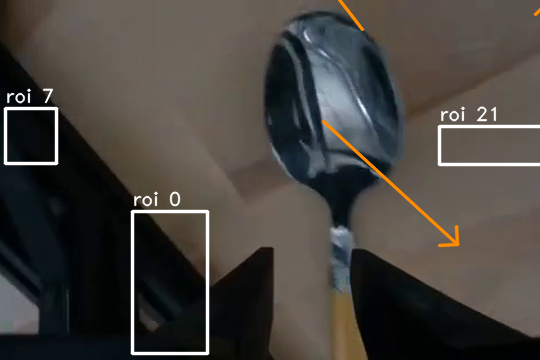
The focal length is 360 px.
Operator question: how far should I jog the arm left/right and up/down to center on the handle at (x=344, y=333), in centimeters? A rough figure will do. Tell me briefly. 2 centimetres to the right and 5 centimetres down, then it's aligned.
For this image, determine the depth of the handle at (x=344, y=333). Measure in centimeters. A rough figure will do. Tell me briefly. Approximately 15 centimetres.
